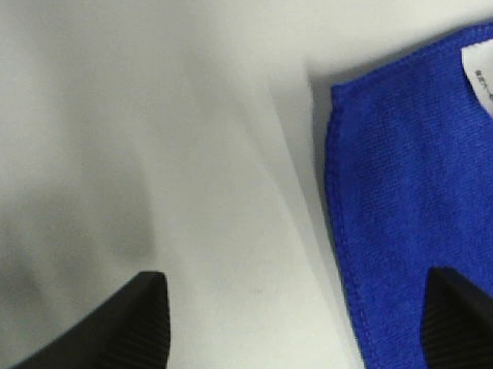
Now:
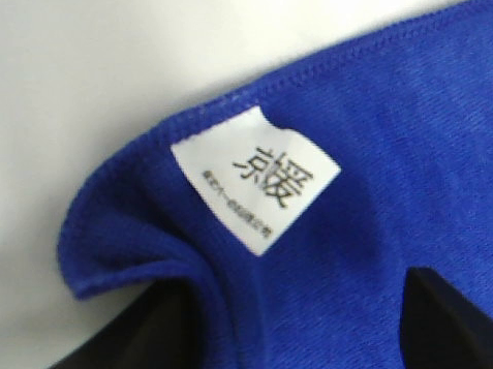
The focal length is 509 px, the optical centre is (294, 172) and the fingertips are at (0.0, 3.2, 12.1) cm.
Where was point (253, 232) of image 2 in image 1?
out of view
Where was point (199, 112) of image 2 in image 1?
[485, 28]
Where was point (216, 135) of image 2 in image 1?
[489, 47]
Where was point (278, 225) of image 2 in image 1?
out of view
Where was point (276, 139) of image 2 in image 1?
out of view
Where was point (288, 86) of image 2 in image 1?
out of view
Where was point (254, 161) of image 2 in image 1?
out of view
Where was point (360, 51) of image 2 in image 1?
out of view
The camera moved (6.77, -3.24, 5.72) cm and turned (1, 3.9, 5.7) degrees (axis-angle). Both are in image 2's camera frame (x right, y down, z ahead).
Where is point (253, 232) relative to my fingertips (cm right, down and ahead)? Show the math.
In image 1: out of view, so can't triangulate
Estimated depth ≈ 11.7 cm
Right of the camera = (x - centre x) · depth / focal length = (253 - 294) · 11.7 / 509 = -0.9 cm
Down from the camera = (y - centre y) · depth / focal length = (232 - 172) · 11.7 / 509 = 1.4 cm
Offset = (right, down, depth) - fingertips = (-0.9, 1.4, 11.7) - (0.0, 3.2, 12.1) = (-0.9, -1.8, -0.4) cm
Between the fingers? no
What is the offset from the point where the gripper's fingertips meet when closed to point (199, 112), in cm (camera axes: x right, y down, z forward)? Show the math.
In image 1: (485, 28)
Lens distortion: small
Without the rotation = (485, 28) rotated by (-1, -3.9, -5.7) degrees = (431, 25)
Disparity in x = 431 - 199 = 232 px
Pixels from centre = 431 - 294 = 137 px
Depth = (focal length · move right - pixels from centre · move ahead) / disparity = (509 · 6.77 - 137 · 5.72) / 232 = (3445.93 - 783.64) / 232 = 2662.29 / 232 = 11.5 cm
Right of the camera = (x - centre x) · depth / focal length = (199 - 294) · 11.5 / 509 = -2.1 cm
Down from the camera = (y - centre y) · depth / focal length = (112 - 172) · 11.5 / 509 = -1.4 cm
Offset = (right, down, depth) - fingertips = (-2.1, -1.4, 11.5) - (0.0, 3.2, 12.1) = (-2.1, -4.6, -0.6) cm
Between the fingers? no
